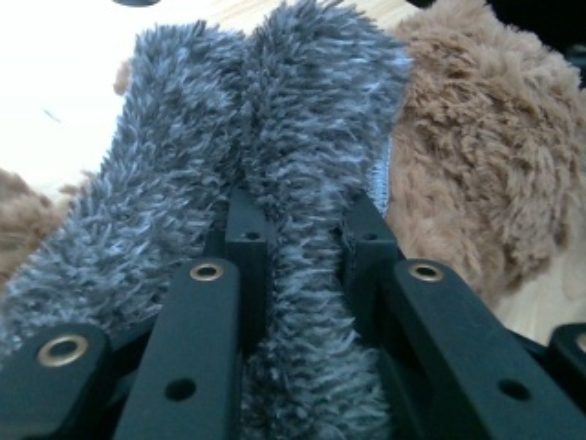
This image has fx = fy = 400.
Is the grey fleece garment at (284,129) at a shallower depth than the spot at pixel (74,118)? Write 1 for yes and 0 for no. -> 1
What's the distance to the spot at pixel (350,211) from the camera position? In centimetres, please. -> Roughly 9 cm.
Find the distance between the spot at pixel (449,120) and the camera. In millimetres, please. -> Roughly 164 mm.
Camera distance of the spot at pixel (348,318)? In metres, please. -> Roughly 0.08 m.
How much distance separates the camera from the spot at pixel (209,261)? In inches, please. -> Roughly 3 in.
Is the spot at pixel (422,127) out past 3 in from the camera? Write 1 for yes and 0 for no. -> 1
